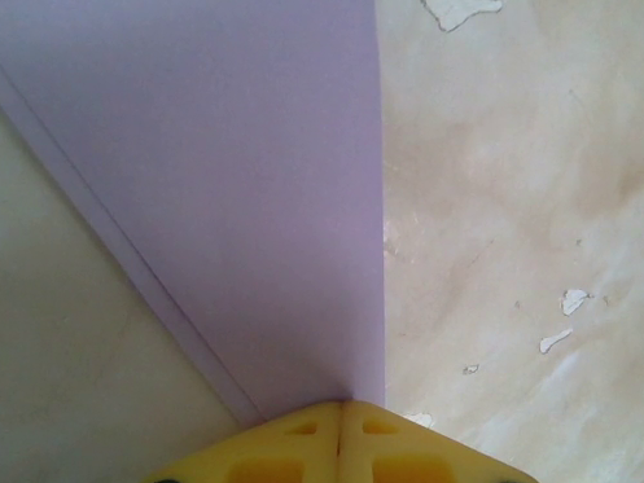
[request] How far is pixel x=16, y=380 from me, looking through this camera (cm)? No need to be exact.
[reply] I'd say 7cm.
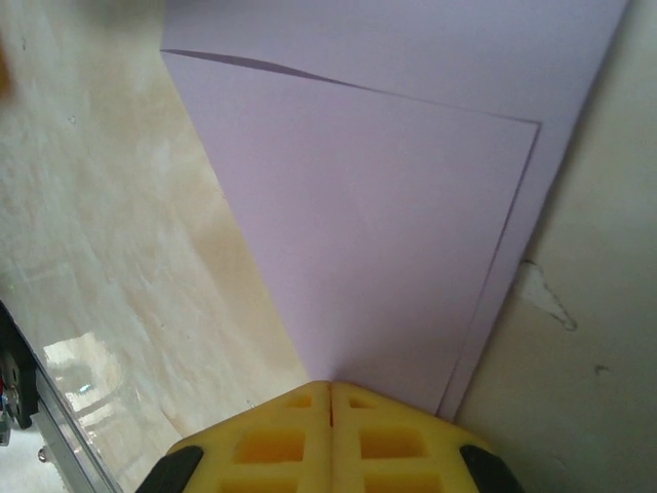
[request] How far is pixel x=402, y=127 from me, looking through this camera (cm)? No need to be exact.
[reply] I'd say 7cm.
